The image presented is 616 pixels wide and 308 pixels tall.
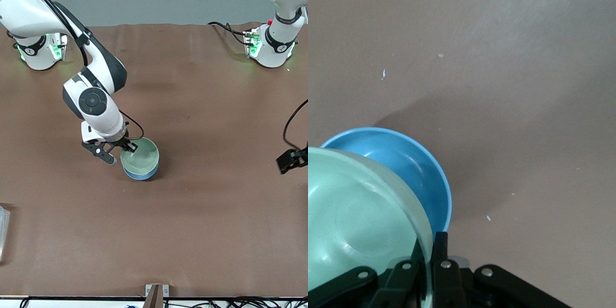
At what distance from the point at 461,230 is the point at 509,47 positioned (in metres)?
0.190

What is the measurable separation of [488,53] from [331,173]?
0.171 meters

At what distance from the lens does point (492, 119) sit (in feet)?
0.802

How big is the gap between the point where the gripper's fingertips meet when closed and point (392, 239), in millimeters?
50

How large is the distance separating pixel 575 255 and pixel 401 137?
22.3cm

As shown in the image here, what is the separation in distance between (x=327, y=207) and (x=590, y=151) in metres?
0.243

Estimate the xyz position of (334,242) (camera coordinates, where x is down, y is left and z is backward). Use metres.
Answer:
(0.071, 0.101, -0.191)

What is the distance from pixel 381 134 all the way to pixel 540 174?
0.160 meters

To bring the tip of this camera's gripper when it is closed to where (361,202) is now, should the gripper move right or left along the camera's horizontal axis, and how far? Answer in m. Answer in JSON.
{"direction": "left", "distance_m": 0.060}

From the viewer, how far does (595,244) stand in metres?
0.270

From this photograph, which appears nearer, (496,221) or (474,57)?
(474,57)

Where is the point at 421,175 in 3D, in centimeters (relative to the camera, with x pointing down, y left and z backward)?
(2.1, 3.9, -23.7)

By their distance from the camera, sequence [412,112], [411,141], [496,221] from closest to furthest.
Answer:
[411,141] < [412,112] < [496,221]

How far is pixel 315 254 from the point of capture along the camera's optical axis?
181 millimetres

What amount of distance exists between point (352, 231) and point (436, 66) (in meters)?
0.164

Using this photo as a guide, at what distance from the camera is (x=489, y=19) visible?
0.226 m

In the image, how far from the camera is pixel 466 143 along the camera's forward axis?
0.819 feet

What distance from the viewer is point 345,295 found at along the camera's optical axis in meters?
0.094

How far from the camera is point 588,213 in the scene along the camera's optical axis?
0.263 metres

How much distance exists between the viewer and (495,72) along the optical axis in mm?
235

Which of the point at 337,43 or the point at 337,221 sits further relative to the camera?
the point at 337,43

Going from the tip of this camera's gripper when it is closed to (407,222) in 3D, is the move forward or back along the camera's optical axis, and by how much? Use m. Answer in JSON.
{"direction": "forward", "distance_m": 0.031}

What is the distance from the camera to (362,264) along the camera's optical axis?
0.193 m

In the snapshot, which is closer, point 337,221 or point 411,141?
point 337,221

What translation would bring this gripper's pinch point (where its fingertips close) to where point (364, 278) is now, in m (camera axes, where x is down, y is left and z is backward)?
(-0.007, 0.022, 0.059)

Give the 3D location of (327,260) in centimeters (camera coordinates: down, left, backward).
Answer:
(8.3, 10.4, -18.5)

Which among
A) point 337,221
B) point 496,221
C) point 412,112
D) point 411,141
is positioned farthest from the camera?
point 496,221
